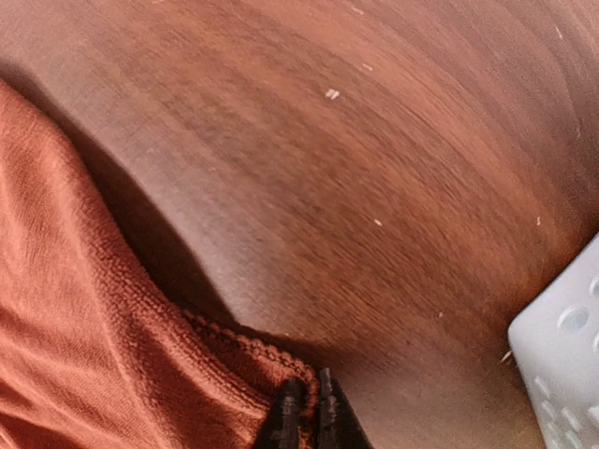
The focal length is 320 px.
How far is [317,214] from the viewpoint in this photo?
0.088 m

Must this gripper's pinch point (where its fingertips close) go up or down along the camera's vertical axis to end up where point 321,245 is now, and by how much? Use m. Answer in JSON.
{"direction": "up", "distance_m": 0.048}

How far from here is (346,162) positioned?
0.086m

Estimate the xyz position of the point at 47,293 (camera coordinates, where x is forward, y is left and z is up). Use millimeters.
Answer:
(90, 97, -27)

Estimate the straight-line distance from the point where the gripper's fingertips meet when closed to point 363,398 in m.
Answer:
0.020

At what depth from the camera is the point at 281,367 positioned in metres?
0.093

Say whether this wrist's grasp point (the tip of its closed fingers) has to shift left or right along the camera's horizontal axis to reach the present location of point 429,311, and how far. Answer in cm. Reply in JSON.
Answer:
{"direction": "right", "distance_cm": 3.7}

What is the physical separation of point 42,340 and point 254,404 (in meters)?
0.091

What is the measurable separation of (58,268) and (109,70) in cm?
7.1

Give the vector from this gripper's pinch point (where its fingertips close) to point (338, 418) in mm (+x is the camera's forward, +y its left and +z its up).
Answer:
(-25, -7, 6)

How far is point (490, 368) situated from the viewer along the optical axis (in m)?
0.094

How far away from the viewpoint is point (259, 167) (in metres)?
0.087

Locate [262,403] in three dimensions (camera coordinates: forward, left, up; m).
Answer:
(0.092, 0.014, -0.060)

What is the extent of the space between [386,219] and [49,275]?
11.8cm

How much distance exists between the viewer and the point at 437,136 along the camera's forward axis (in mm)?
84

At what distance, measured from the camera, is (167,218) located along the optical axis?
89 millimetres

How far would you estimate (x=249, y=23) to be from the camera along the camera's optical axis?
0.264 ft

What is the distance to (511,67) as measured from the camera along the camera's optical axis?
7.9 cm

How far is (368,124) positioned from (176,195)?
0.193ft

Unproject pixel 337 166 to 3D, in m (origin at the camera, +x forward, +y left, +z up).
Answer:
(0.086, -0.009, 0.015)

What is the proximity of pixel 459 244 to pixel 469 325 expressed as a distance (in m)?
0.029

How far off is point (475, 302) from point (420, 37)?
84 millimetres
